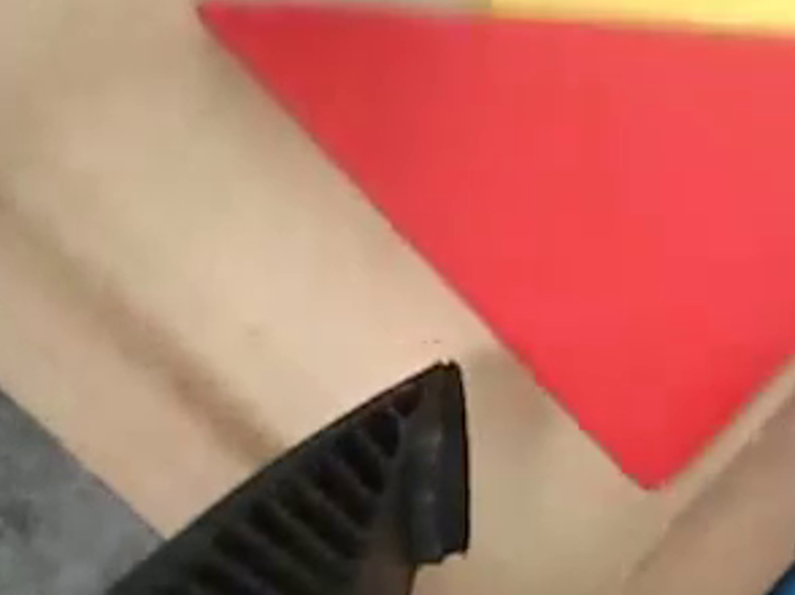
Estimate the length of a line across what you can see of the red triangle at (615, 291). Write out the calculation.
Physical size ≈ 4.7 cm
Opposite edges: (604, 447), (635, 26)
Size in pixels = sqrt((635 - 604)^2 + (447 - 26)^2) = 422 px
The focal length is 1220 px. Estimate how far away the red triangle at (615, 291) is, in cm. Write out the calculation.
Depth = focal length * physical size / size in pixels = 1220 * 4.7 / 422 = 13.6 cm
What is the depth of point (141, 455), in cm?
12.7
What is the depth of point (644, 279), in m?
0.137
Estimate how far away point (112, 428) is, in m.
0.126
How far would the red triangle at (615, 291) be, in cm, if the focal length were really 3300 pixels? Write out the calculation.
Depth = focal length * physical size / size in pixels = 3300 * 4.7 / 422 = 36.8 cm
